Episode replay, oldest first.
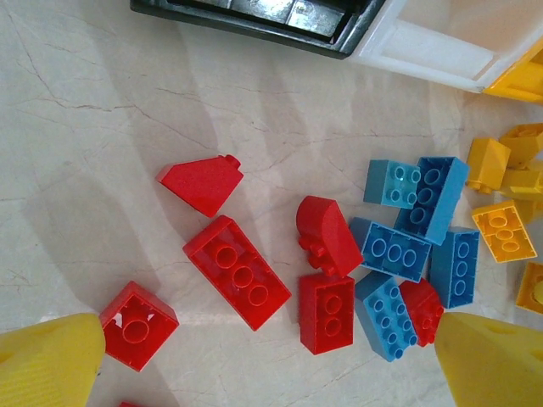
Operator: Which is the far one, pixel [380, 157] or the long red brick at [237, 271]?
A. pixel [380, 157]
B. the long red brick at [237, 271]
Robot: A. pixel [380, 157]
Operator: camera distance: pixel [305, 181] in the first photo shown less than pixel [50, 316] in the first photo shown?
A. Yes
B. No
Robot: B. No
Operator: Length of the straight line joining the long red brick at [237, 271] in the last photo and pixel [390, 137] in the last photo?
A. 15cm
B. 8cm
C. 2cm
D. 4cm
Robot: A. 15cm
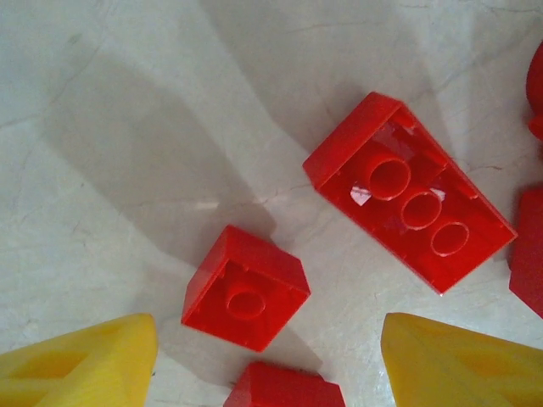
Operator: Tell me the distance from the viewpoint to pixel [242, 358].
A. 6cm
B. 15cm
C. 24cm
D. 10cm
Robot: B. 15cm
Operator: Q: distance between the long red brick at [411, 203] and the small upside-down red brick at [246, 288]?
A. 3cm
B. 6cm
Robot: B. 6cm
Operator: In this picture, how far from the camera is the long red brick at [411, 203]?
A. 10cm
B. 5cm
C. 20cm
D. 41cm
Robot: A. 10cm
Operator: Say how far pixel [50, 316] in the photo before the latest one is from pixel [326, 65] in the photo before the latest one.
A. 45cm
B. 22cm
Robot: B. 22cm
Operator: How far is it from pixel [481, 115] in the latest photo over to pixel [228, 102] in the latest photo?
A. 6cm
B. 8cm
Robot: B. 8cm
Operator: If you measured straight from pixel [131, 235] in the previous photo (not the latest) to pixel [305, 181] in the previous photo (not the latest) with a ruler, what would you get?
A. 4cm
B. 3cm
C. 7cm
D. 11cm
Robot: D. 11cm
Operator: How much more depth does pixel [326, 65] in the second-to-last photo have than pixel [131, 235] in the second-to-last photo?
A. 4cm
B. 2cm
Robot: A. 4cm
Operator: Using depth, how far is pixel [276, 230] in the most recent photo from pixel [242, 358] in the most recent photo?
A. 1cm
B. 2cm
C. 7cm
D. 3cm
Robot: C. 7cm
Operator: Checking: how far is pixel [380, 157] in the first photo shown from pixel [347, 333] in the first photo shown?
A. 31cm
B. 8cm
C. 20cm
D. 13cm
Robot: D. 13cm
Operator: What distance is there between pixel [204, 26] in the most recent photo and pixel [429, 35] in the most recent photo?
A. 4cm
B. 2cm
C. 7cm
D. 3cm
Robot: C. 7cm
